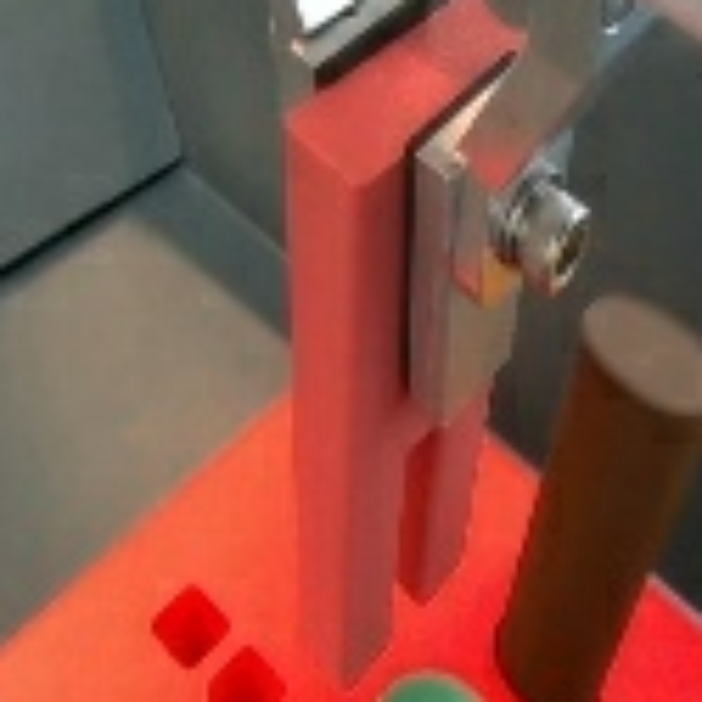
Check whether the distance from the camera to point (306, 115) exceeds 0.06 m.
yes
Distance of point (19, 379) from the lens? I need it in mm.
I'd say 389 mm.
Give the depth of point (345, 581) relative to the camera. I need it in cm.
The depth is 16.8 cm.
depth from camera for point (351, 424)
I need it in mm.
It's roughly 146 mm from the lens.
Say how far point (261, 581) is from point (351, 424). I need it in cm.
Just about 14.3 cm.
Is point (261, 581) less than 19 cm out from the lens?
no
